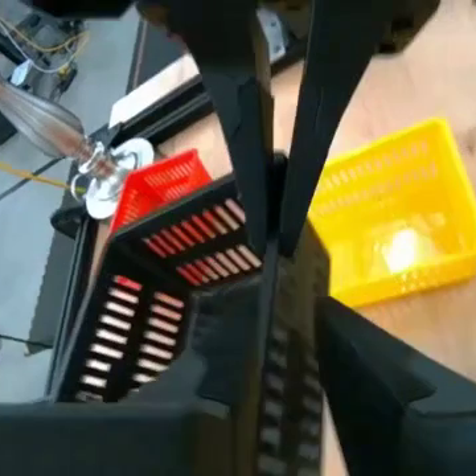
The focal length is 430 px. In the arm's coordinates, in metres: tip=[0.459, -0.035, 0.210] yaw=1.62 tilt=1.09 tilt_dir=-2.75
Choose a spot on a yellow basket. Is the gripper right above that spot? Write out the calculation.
Yellow basket: pixel (396, 216)
Going straight down, the gripper lands at: (458, 452)
Gap right in the image ≈ 0.000 m
Gap up in the image ≈ 0.172 m
Image right, in the arm's axes = (cos(yaw), sin(yaw)) = (cos(1.62), sin(1.62)) = (-0.049, 0.999)
Image up, in the arm's axes = (-sin(yaw), cos(yaw)) = (-0.999, -0.049)
Move = gap right * image right + gap up * image up = 0.000 * (-0.049, 0.999) + 0.172 * (-0.999, -0.049) = (-0.172, -0.008) m
Goal = tip + move = (0.459, -0.035) + (-0.172, -0.008) = (0.287, -0.043) m
Distance to move = sqrt((-0.172)^2 + (-0.008)^2) = 0.172 m
Lined up (within 0.02 m)? 0.172 >= 0.02, so no
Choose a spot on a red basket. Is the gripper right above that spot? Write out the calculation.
Red basket: pixel (172, 177)
Going straight down, the gripper lands at: (458, 452)
Gap right in the image ≈ -0.221 m
Gap up in the image ≈ 0.304 m
Image right, in the arm's axes = (cos(yaw), sin(yaw)) = (cos(1.62), sin(1.62)) = (-0.049, 0.999)
Image up, in the arm's axes = (-sin(yaw), cos(yaw)) = (-0.999, -0.049)
Move = gap right * image right + gap up * image up = -0.221 * (-0.049, 0.999) + 0.304 * (-0.999, -0.049) = (-0.293, -0.236) m
Goal = tip + move = (0.459, -0.035) + (-0.293, -0.236) = (0.166, -0.271) m
Distance to move = sqrt((-0.293)^2 + (-0.236)^2) = 0.376 m
Lined up (within 0.02 m)? 0.376 >= 0.02, so no
